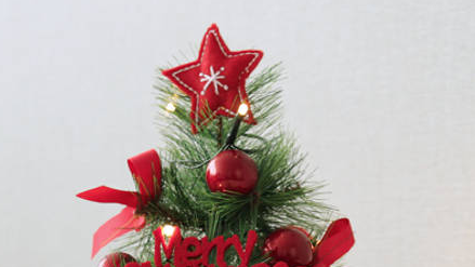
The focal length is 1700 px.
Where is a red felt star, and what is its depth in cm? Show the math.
Location: (215, 79)
Edges: (196, 132), (216, 24)
Apparent size = sqrt((216 - 196)**2 + (132 - 24)**2) = 110 px
Real size ~ 5.5 cm
Distance from the camera = focal length * real size / apparent size = 1700 * 5.5 / 110 = 85.0 cm
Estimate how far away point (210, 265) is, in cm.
81.6
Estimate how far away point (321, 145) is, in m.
1.044
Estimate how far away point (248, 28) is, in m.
1.085
